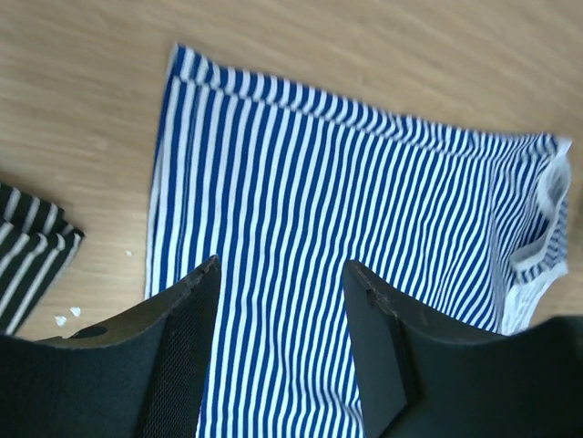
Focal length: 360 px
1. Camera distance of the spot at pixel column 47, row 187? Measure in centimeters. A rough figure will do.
21 cm
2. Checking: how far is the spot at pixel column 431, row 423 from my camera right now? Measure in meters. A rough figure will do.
0.07 m
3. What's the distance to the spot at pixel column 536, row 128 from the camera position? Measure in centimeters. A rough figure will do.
37 cm
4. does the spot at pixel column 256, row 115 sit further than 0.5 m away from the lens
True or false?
false
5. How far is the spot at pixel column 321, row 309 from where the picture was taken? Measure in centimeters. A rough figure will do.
32 cm
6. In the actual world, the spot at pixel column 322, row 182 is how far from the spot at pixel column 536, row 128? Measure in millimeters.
261 mm
